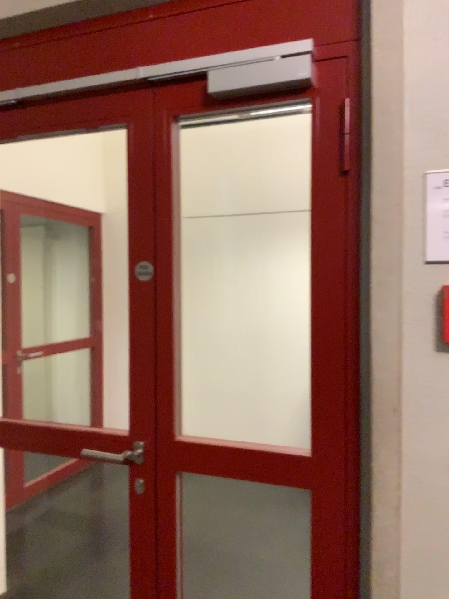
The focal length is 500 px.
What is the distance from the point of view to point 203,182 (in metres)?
4.37

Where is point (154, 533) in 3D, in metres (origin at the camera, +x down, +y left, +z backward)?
(0.73, 0.21, -1.52)

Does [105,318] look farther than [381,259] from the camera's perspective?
Yes

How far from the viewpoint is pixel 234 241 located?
4270 mm

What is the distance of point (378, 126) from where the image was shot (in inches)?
47.4

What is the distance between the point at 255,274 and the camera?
4.22 m

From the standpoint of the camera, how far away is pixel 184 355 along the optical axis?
4398 mm

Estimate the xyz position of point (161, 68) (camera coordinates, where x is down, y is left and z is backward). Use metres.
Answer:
(-0.65, 0.18, -1.45)

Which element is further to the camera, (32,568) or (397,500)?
(32,568)

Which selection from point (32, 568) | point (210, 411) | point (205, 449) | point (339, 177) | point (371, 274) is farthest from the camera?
point (210, 411)

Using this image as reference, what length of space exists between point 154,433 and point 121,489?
8.39ft

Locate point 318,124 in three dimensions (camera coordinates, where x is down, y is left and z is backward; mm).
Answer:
(-444, -248, -1322)

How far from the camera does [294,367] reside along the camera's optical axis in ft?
13.5

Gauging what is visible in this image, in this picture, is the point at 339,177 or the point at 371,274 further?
the point at 339,177

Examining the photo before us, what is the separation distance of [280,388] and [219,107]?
3.08m

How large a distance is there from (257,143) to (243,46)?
9.34 ft

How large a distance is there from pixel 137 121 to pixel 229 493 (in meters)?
2.92

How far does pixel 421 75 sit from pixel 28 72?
120 centimetres

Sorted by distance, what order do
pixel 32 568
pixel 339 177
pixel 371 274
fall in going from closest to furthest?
pixel 371 274, pixel 339 177, pixel 32 568

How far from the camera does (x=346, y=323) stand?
1.29m

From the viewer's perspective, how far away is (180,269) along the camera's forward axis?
438cm

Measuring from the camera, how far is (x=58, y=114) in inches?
63.1

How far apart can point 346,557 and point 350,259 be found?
30.4 inches
